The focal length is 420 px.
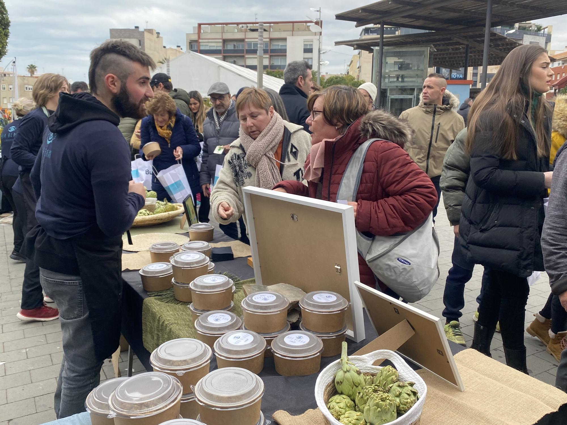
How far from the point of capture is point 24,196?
3926 millimetres

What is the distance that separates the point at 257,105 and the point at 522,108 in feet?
4.79

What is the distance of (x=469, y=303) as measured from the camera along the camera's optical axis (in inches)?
153

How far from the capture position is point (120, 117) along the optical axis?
180 centimetres

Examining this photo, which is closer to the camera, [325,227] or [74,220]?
[325,227]

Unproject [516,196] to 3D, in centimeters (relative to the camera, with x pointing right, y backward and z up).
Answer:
(121, -219, 8)

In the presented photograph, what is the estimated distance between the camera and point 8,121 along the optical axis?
12500 mm

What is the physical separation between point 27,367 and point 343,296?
8.72 feet

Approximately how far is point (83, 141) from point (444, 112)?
3739mm

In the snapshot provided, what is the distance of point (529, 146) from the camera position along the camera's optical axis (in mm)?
2189

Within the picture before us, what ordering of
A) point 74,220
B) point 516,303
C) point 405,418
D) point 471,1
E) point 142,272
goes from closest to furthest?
point 405,418 → point 74,220 → point 142,272 → point 516,303 → point 471,1

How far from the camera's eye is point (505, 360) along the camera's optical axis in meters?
2.58

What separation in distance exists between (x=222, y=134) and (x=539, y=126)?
121 inches

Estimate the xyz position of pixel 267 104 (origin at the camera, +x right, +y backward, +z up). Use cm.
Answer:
(-10, -265, 67)

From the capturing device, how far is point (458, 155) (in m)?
2.72

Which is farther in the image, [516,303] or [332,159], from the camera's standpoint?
[516,303]

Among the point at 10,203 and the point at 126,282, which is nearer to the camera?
the point at 126,282

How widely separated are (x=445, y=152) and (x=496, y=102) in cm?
222

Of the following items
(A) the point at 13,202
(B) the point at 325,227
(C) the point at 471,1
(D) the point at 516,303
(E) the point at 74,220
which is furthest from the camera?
(C) the point at 471,1

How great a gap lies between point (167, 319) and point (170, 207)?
2.00m

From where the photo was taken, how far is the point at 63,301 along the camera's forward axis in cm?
181

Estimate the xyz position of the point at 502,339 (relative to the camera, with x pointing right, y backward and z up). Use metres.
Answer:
(1.37, -2.65, -0.79)

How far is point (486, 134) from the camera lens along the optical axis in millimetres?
2225
